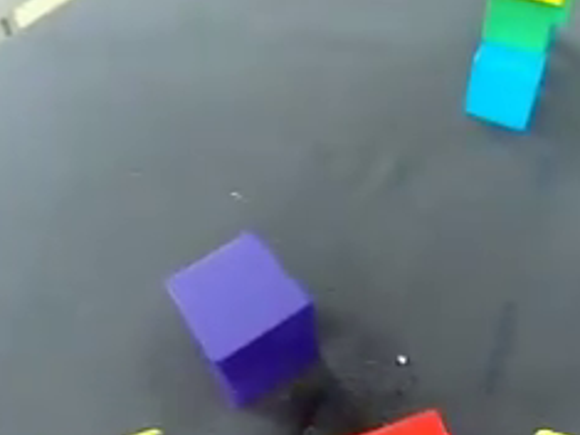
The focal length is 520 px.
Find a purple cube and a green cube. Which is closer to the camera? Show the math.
Purple cube: pixel (245, 310), depth ~ 13.0 cm
Green cube: pixel (519, 21), depth ~ 20.4 cm
Compare the depths: 13.0 < 20.4
Closer: purple cube
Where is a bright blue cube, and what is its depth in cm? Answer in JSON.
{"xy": [504, 77], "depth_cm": 21.5}
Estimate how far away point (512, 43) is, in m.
0.21
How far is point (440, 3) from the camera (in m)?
0.32
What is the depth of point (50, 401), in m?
0.14
